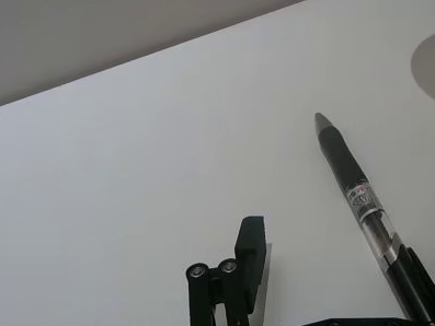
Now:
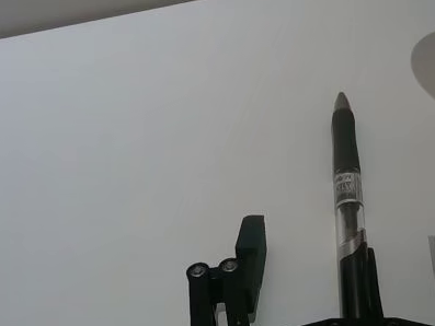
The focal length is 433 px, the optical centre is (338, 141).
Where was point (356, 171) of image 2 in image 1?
[364, 181]
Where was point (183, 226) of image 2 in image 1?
[197, 251]
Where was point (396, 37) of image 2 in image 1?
[394, 45]
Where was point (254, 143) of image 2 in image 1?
[261, 164]
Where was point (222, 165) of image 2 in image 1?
[231, 188]
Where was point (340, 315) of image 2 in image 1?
hidden
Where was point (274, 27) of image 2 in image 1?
[274, 50]
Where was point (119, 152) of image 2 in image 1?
[134, 186]
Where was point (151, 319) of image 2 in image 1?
out of view
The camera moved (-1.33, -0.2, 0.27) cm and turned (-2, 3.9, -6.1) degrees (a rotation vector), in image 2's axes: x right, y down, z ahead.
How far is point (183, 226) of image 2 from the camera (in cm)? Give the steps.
In image 1: (197, 251)
Lens distortion: small
With the camera's turn undone = (197, 251) rotated by (2, -3.9, 6.1) degrees = (154, 220)
Shift in x = 154 - 183 = -29 px
Pixels from centre = 154 - 338 = -184 px
Depth = (focal length * move right - pixels from centre * move ahead) / shift = (433 * (-1.33) - (-184) * 0.27) / (-29) = (-575.89 - (-49.68)) / (-29) = -526.21 / (-29) = 18.1 cm
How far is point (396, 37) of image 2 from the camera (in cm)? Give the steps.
In image 1: (394, 45)
Lens distortion: small
With the camera's turn undone = (394, 45) rotated by (2, -3.9, 6.1) degrees = (375, 35)
Shift in x = 375 - 396 = -21 px
Pixels from centre = 375 - 338 = 37 px
Depth = (focal length * move right - pixels from centre * move ahead) / shift = (433 * (-1.33) - 37 * 0.27) / (-21) = (-575.89 - 9.99) / (-21) = -585.88 / (-21) = 27.9 cm
